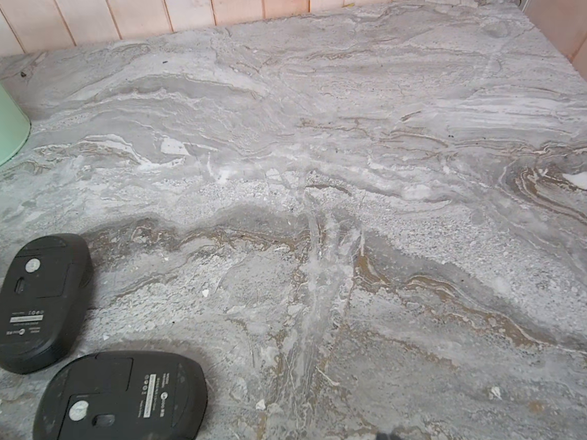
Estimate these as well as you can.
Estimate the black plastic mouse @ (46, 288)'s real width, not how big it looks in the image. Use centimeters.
It's about 6.3 cm across.

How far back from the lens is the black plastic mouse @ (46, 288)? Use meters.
Close to 0.245 m.

